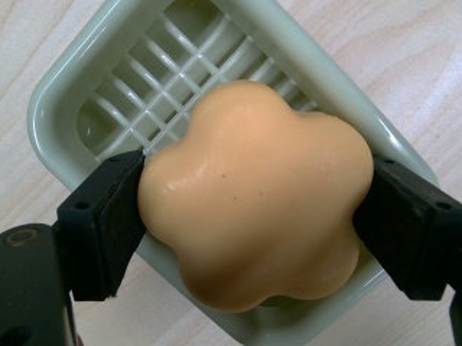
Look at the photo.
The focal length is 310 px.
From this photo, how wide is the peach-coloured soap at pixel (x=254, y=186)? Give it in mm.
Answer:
57 millimeters
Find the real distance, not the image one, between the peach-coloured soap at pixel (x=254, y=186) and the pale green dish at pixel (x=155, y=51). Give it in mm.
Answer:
66 millimeters
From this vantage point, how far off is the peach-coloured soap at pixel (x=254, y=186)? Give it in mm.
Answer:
70 millimeters
